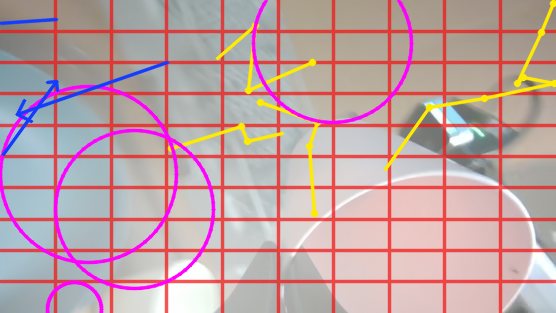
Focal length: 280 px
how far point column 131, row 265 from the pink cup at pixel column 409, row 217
28.3 centimeters
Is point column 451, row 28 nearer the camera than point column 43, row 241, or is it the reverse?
point column 43, row 241
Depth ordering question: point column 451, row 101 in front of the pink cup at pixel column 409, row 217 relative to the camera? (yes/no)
no
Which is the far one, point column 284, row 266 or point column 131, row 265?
point column 131, row 265
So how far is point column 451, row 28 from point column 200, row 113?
72.4 centimeters
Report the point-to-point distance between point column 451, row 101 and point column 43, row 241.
34.3 centimeters
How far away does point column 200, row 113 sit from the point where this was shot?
37.3 centimeters
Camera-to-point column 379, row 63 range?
81.1 centimeters
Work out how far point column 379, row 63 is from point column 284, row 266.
84.2 centimeters
